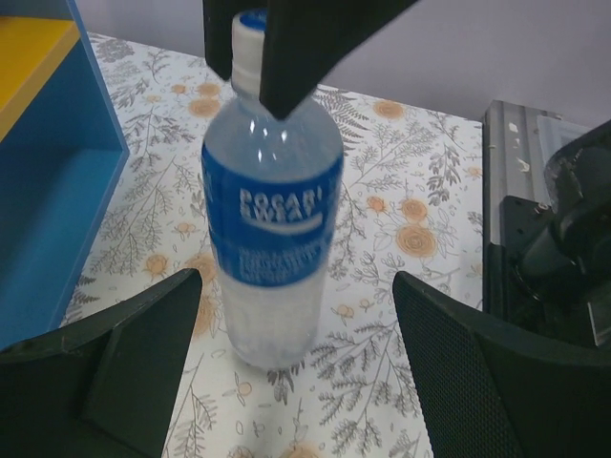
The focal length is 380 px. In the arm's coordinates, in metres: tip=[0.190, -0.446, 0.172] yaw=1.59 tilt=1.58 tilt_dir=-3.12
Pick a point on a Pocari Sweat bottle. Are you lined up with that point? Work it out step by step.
Pocari Sweat bottle: pixel (272, 171)
Going straight down, the gripper lands at: (279, 396)
Offset right in the image ~ -0.012 m
Offset up in the image ~ 0.025 m
Image right, in the arm's axes = (cos(yaw), sin(yaw)) = (cos(1.59), sin(1.59)) = (-0.019, 1.000)
Image up, in the arm's axes = (-sin(yaw), cos(yaw)) = (-1.000, -0.019)
Move = offset right * image right + offset up * image up = -0.012 * (-0.019, 1.000) + 0.025 * (-1.000, -0.019) = (-0.025, -0.012) m
New position = tip + move = (0.190, -0.446) + (-0.025, -0.012) = (0.165, -0.458) m
Distance to move = sqrt((-0.025)**2 + (-0.012)**2) = 0.028 m
Lined up (within 0.02 m)? 0.028 >= 0.02, so no
